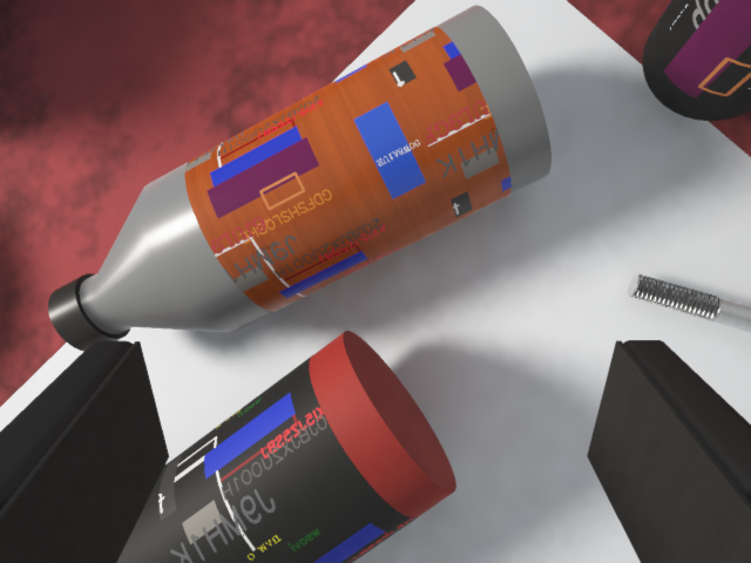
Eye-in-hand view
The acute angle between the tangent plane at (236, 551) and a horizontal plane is 8 deg.
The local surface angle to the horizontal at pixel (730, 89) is 90 deg.
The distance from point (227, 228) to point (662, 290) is 0.163 meters.
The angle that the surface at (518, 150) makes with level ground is 52 deg.
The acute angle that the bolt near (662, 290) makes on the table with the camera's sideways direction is 18 deg.
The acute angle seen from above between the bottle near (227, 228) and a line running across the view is 25 deg.
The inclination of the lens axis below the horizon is 79 deg.
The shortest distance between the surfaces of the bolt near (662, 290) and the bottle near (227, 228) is 0.053 meters.
